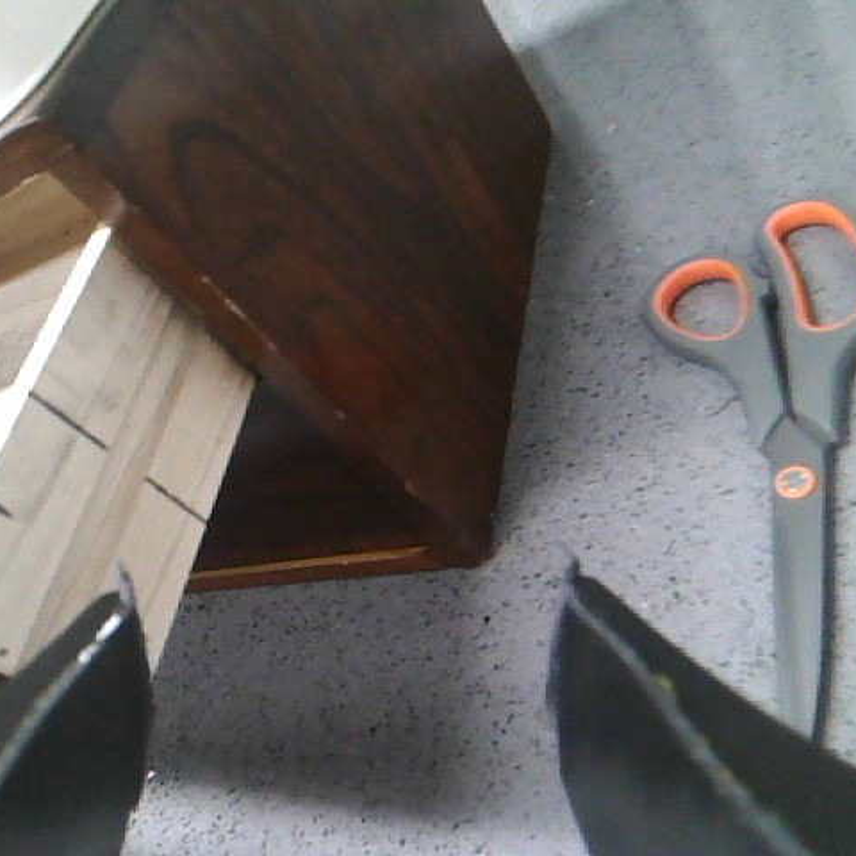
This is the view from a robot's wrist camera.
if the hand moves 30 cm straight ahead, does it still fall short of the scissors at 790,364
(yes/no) no
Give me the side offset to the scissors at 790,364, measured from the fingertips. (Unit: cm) right 14.4 cm
